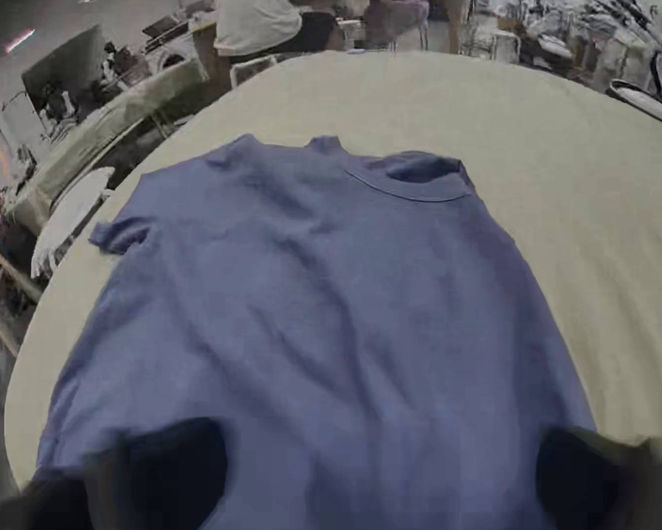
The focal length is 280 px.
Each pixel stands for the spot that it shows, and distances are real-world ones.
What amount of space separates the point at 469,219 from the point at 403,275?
7.0 centimetres

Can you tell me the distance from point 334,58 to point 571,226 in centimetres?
75.8

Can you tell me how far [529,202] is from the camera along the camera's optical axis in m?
0.21

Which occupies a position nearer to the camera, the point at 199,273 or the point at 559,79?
the point at 199,273

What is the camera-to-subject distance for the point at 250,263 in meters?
0.21

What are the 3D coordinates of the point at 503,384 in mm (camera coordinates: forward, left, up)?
(121, -92, -64)

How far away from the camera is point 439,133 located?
301 millimetres

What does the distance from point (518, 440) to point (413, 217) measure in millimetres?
162

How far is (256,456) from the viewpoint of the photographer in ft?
0.38

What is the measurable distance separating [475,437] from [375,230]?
147mm

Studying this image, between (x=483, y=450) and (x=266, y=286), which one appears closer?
(x=483, y=450)

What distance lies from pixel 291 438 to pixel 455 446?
8.0 cm

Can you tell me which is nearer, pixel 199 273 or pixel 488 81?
pixel 199 273

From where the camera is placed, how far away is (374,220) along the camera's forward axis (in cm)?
20.2

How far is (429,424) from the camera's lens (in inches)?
4.68

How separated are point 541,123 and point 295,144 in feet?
1.17

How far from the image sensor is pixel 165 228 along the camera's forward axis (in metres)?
0.27

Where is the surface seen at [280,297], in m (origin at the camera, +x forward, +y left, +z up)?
(0.185, 0.034, -0.021)

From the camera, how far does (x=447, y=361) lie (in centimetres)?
13.7

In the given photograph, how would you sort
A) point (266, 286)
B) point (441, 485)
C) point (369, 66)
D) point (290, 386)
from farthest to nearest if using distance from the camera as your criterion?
point (369, 66), point (266, 286), point (290, 386), point (441, 485)

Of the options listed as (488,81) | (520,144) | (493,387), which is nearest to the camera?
(493,387)

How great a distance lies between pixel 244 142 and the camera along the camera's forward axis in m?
0.30

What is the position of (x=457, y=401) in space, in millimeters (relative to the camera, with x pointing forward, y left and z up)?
(123, -64, -71)
